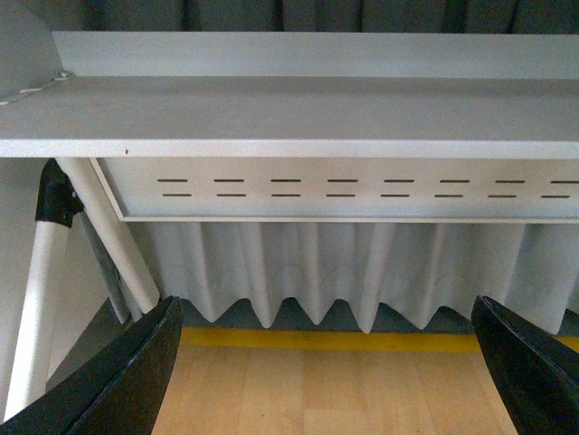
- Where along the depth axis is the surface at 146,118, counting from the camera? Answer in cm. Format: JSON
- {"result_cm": 40.1}
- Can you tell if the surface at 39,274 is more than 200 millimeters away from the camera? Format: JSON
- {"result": true}
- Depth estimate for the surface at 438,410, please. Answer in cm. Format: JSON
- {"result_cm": 67.2}
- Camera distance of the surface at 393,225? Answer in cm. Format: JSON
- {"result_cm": 62.6}
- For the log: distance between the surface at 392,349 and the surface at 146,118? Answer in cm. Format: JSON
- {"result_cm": 67.8}
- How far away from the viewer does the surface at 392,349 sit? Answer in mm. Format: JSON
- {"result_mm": 793}
